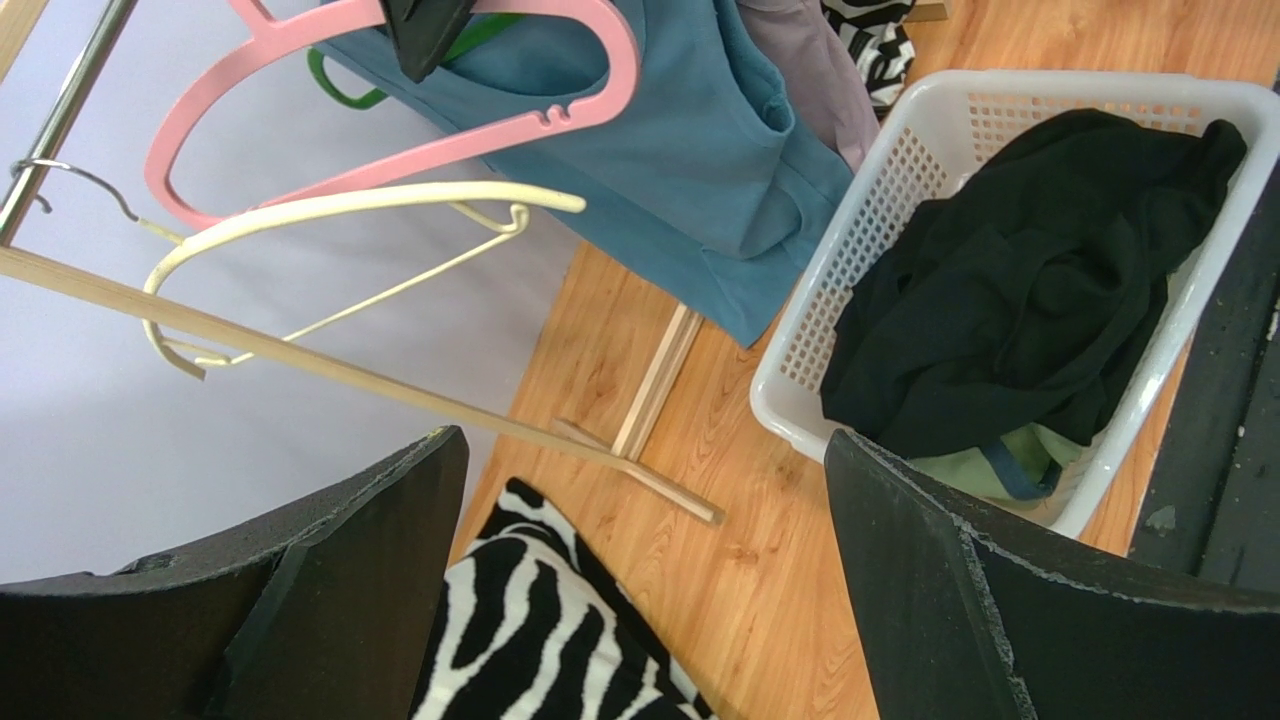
Query: Would the right arm have the shorter reach to the black cloth at column 997, row 321, if arms stood at the photo's left and right edges?
Result: Yes.
Query: Turned upside down by a half turn, would the image show the perforated white plastic basket at column 966, row 108 in its right half?
Result: No.
